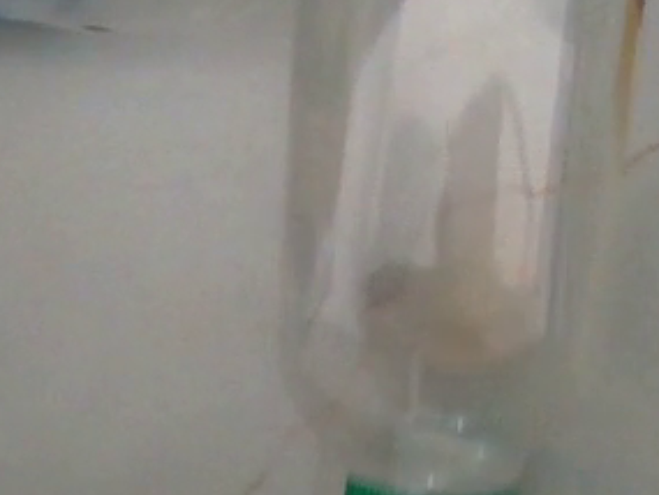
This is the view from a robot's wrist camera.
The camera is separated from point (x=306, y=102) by 0.219 metres.
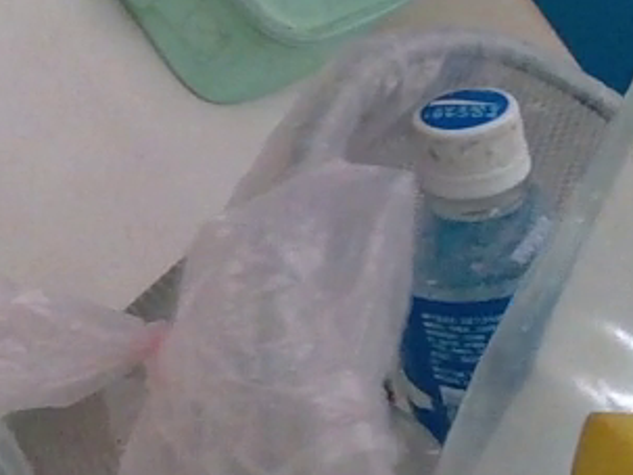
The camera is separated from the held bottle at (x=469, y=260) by 0.239 metres.
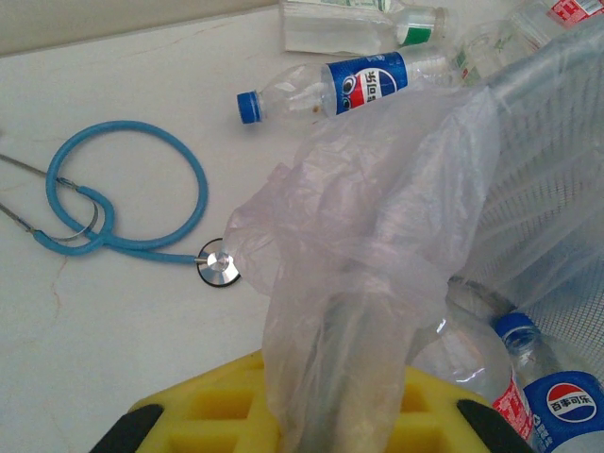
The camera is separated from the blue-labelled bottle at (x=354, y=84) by 0.363 metres.
